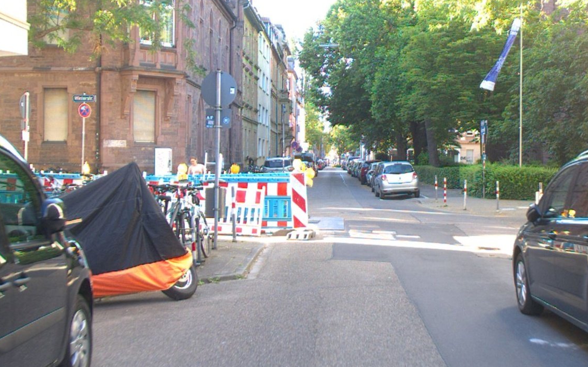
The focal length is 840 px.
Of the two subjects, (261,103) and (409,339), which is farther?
(261,103)

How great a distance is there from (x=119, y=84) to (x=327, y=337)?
88.4 feet

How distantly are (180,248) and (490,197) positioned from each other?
2356 centimetres

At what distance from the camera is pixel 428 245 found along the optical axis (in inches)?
605

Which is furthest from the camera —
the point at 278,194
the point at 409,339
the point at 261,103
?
the point at 261,103

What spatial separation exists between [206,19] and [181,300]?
33.5 m

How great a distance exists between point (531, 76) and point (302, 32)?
1559 inches

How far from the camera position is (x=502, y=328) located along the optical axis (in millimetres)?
7862

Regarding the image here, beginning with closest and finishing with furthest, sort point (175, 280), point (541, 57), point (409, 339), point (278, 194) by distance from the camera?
1. point (409, 339)
2. point (175, 280)
3. point (278, 194)
4. point (541, 57)

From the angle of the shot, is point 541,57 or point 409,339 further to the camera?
point 541,57

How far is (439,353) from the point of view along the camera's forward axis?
6.85m

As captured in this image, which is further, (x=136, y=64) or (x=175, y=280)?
(x=136, y=64)

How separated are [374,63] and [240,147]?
32.9 ft

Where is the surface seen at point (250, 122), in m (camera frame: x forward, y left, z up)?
(63.22, 3.20, 4.35)

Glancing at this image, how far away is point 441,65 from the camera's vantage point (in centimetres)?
4339

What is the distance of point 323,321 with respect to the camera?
26.6 ft

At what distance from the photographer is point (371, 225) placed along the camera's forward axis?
742 inches

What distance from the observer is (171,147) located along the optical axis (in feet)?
113

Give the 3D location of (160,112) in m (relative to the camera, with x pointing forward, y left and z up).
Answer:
(34.18, 5.32, 2.72)

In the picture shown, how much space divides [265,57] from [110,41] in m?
47.4

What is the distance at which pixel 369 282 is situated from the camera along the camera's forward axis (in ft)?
34.6

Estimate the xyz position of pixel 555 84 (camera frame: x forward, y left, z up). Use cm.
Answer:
(3272, -1038, 374)

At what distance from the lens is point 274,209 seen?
68.7 ft
